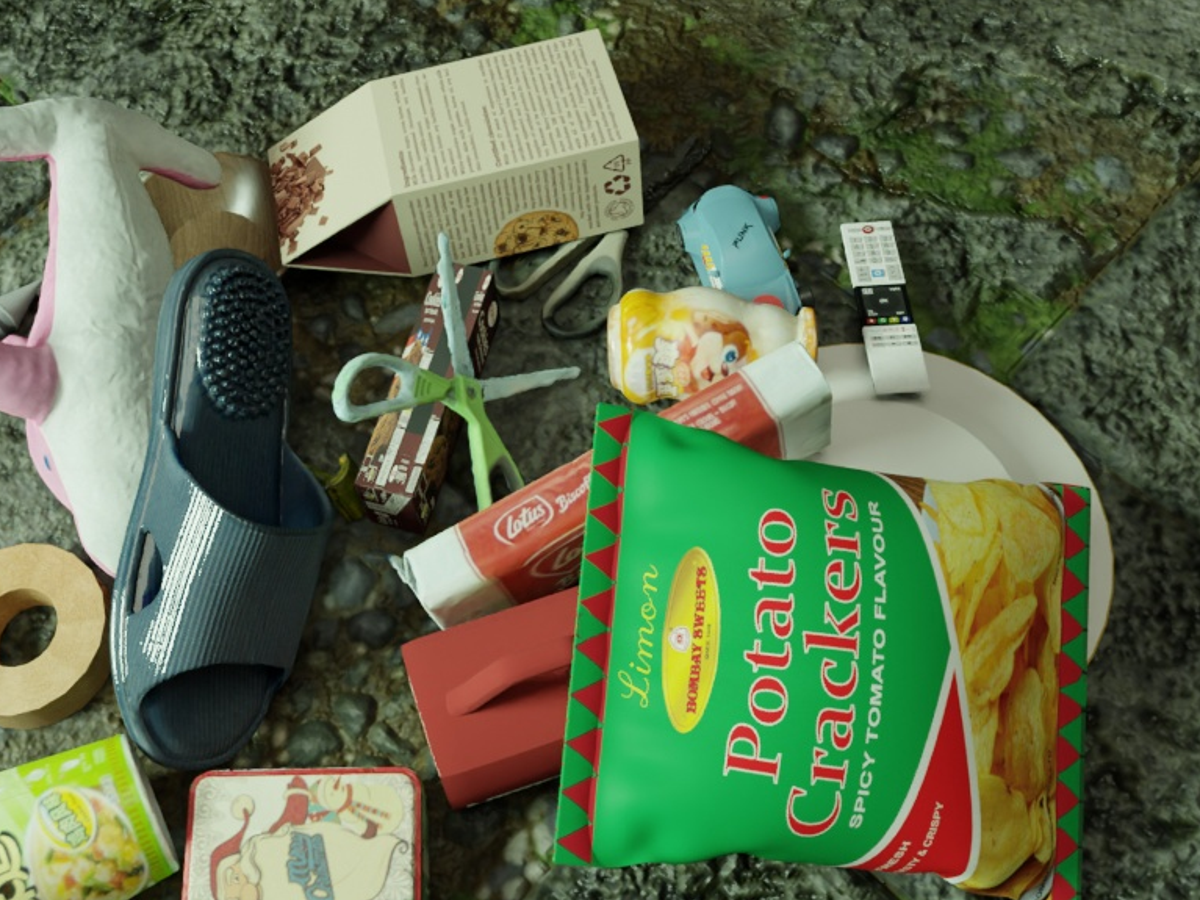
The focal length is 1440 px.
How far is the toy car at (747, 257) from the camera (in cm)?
81.2
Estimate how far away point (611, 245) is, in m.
0.841
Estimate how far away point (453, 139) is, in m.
0.799
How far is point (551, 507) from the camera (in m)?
0.694
